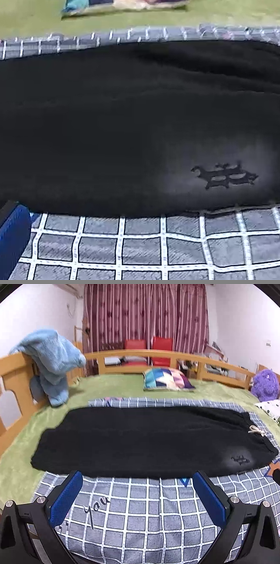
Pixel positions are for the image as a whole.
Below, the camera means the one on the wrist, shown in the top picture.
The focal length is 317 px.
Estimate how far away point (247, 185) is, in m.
0.344
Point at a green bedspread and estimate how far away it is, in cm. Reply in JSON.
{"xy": [260, 7], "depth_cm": 95.1}
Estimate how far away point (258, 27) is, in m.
0.786
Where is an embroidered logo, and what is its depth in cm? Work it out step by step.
Location: (225, 176)
Edges: (198, 177), (253, 173)
Apparent size = √((253 - 198)² + (177 - 173)²) = 55 px
Real size ≈ 6.6 cm
Distance = focal length · real size / apparent size = 317 · 6.6 / 55 = 38.0 cm
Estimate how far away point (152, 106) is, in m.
0.437
